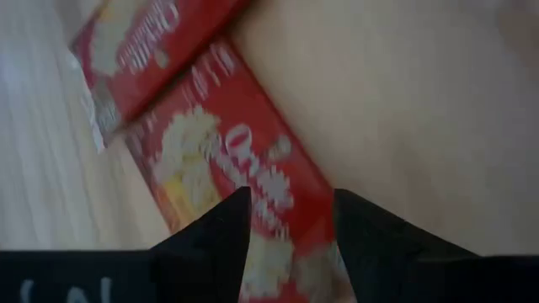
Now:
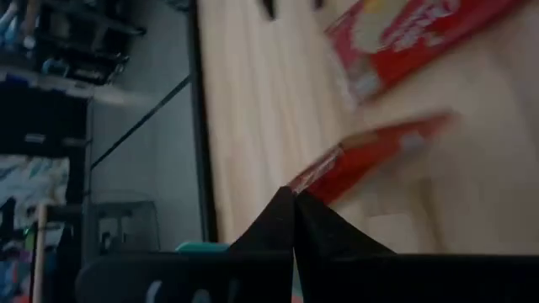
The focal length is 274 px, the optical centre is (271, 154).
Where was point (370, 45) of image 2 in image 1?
[108, 66]
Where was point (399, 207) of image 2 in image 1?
hidden
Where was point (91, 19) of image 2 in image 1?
out of view
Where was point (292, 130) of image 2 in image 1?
[49, 180]
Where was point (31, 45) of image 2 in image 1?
out of view
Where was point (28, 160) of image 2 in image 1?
out of view
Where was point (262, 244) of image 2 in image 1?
on the gripper
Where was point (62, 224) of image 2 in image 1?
out of view
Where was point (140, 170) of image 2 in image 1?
out of view
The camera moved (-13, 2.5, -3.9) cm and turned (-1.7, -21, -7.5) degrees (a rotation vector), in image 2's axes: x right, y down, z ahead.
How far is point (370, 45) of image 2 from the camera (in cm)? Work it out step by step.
In image 1: (108, 66)
Lens distortion: small
Without the rotation = (108, 66) rotated by (1.7, 21, 7.5) degrees = (234, 56)
Shift in x = 234 - 370 = -136 px
Pixels from centre = 234 - 271 = -37 px
Depth = (focal length * move right - pixels from centre * move ahead) / shift = (274 * (-13) - (-37) * (-3.9)) / (-136) = (-3562 - 144.3) / (-136) = -3706.3 / (-136) = 27.3 cm
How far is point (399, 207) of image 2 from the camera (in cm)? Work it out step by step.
In image 1: hidden, so can't triangulate
Depth: about 24.7 cm
